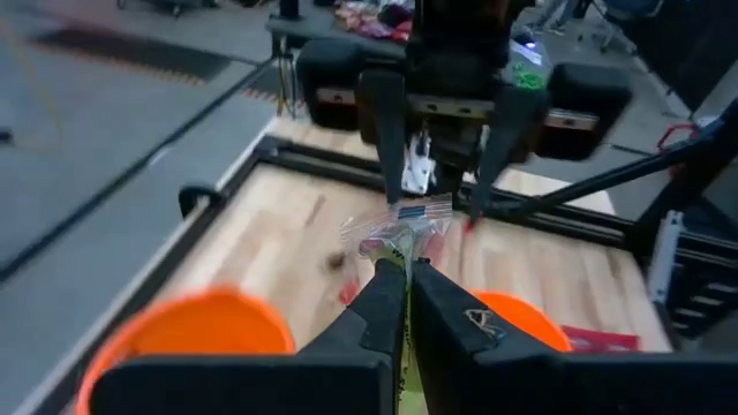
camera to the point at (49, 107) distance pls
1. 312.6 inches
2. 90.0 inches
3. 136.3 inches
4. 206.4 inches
2.
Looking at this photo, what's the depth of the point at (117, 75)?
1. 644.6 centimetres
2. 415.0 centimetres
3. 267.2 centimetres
3.
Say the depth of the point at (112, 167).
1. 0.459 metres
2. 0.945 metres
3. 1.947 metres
3.
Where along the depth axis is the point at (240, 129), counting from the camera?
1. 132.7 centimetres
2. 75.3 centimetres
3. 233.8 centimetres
3.
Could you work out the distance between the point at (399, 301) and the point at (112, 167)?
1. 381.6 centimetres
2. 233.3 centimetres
2.
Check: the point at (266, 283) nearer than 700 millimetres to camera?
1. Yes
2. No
1.
